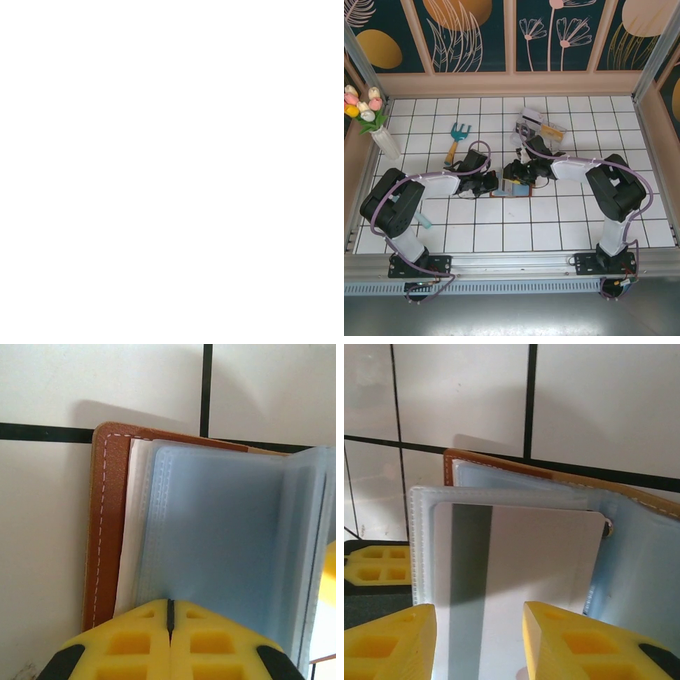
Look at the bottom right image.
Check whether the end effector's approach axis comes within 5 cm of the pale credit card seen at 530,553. yes
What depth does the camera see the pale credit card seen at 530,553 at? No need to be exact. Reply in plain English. Looks like 9 cm.
